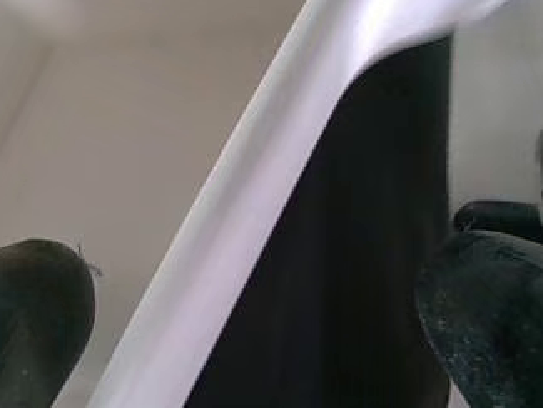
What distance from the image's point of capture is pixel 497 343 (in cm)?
8.2

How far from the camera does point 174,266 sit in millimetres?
95

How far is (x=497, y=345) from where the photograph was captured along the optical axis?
82 millimetres

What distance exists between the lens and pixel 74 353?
0.306 ft

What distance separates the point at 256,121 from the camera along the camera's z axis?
95 millimetres

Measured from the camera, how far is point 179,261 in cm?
9.4
